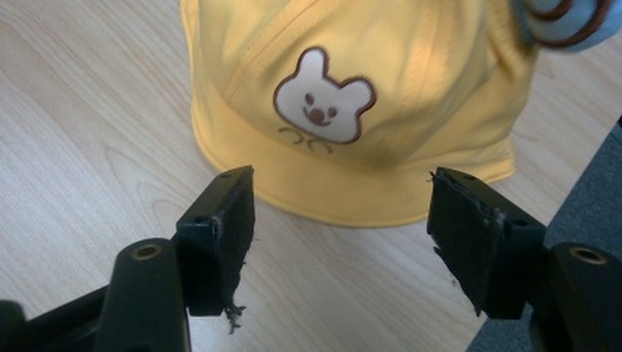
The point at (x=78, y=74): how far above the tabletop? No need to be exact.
Measured up from the tabletop, the point at (x=78, y=74) is at 0 millimeters.

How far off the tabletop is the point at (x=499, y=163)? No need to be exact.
The point at (x=499, y=163) is 26 millimeters above the tabletop.

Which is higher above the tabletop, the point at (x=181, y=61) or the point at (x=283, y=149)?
The one that's higher is the point at (x=283, y=149).

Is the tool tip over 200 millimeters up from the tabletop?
no

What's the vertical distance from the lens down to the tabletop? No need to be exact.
The lens's height over the tabletop is 201 millimeters.

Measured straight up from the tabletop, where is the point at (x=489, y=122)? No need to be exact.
The point at (x=489, y=122) is 60 millimeters above the tabletop.

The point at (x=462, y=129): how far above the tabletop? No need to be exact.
The point at (x=462, y=129) is 58 millimeters above the tabletop.

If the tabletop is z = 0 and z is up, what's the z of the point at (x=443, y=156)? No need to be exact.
The point at (x=443, y=156) is 38 millimeters above the tabletop.

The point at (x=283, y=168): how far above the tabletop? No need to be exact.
Measured up from the tabletop, the point at (x=283, y=168) is at 19 millimeters.

